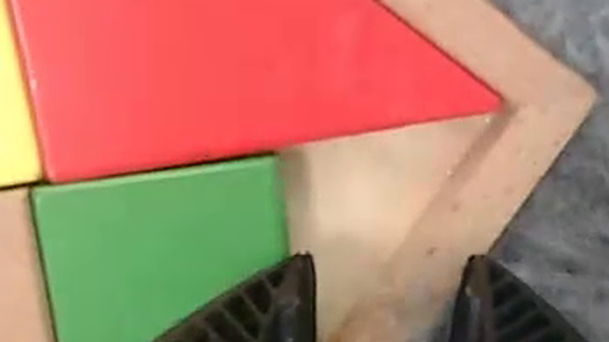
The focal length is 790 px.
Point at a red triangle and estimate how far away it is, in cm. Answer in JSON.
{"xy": [191, 0], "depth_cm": 11.5}
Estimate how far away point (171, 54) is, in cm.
11.5
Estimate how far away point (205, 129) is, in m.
0.118
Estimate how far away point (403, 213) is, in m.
0.132
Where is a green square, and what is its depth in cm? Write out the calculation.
Pixel: (156, 262)
Endpoints: (48, 295), (289, 252)
Size in the image = sqrt((289 - 48)^2 + (295 - 252)^2) = 245 px
Actual size ≈ 3.6 cm
Distance from the camera = focal length * actual size / size in the image = 790 * 3.6 / 245 = 11.6 cm
